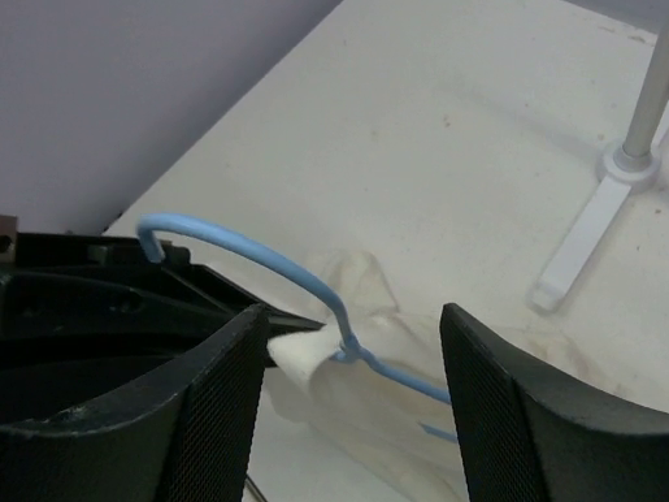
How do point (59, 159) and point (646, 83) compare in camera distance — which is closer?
point (646, 83)

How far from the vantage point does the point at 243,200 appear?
0.71 meters

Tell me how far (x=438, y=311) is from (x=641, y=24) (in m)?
0.45

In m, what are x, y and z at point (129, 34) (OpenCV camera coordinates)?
(-0.270, -0.286, 0.677)

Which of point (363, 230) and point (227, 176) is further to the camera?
point (227, 176)

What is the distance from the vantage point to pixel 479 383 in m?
0.10

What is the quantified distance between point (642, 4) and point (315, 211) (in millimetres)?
486

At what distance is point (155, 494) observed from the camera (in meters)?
0.07

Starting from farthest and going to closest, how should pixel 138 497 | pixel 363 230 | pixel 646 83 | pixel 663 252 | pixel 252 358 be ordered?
pixel 363 230 → pixel 663 252 → pixel 646 83 → pixel 252 358 → pixel 138 497

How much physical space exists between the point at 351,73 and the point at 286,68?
0.376ft

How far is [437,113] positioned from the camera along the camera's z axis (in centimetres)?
66.0

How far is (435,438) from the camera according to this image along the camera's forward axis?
0.49 meters

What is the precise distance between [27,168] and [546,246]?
0.66 m

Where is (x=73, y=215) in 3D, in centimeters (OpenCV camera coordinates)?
(-38.9, -5.4, 77.5)

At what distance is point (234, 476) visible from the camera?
4.40 inches

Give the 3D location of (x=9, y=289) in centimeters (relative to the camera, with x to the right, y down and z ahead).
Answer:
(-10.3, 1.2, 16.6)

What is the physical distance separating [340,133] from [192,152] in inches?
9.38

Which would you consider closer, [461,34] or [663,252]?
[663,252]

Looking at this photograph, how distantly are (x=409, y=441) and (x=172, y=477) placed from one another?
454 mm

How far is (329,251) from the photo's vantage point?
625 mm

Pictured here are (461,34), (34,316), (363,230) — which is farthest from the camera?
(461,34)

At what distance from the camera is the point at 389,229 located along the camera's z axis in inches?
24.10

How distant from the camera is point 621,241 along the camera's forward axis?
51.3 cm
